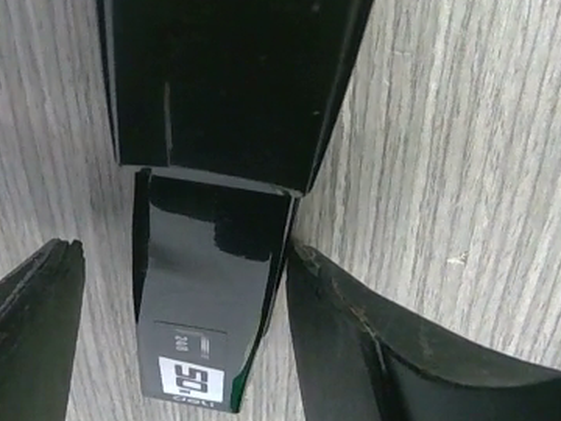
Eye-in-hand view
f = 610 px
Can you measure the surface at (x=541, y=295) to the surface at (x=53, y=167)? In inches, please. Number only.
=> 4.8
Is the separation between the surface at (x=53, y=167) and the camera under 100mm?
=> No
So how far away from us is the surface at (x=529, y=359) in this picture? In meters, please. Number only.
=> 0.170
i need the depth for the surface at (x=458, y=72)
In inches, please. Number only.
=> 4.9
